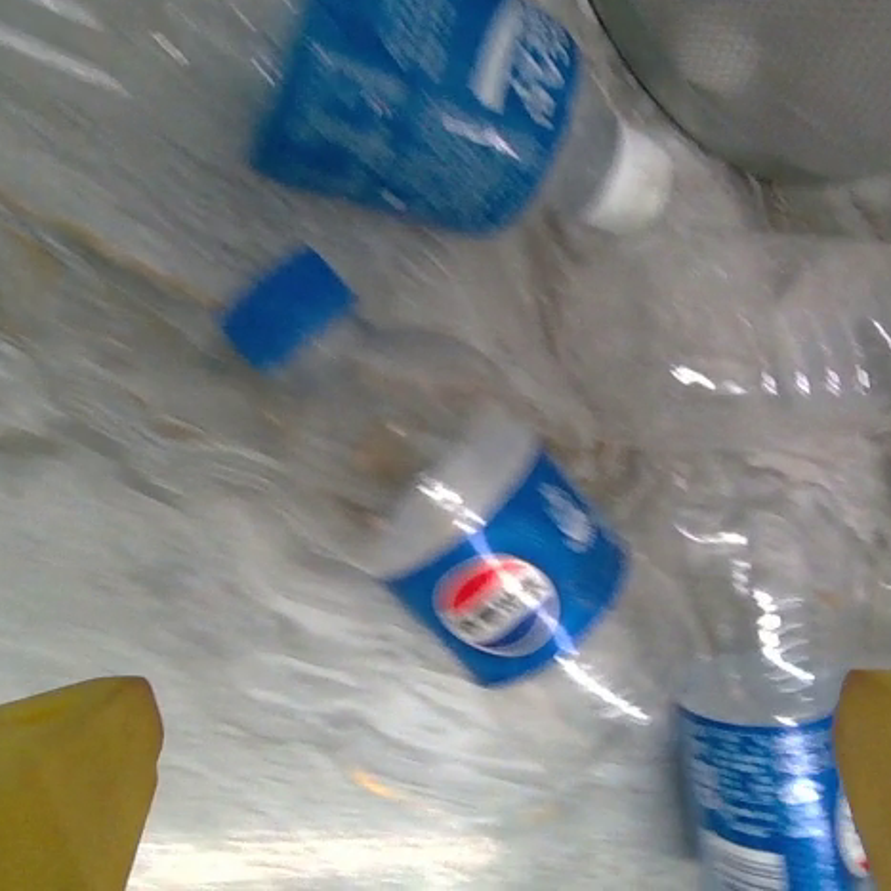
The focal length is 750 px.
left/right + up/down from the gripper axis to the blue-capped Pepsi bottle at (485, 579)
The gripper should go 0.1cm left and 3.3cm down.

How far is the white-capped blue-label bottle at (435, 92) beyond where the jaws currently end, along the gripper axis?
About 11.9cm along the axis.

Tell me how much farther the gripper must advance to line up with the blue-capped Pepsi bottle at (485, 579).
7.3cm.

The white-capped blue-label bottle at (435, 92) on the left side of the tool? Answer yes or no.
yes

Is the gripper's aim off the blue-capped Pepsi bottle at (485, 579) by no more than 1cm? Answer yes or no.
no

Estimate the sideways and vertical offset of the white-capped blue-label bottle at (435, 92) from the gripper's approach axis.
You'd move 1.3cm left and 6.9cm up.

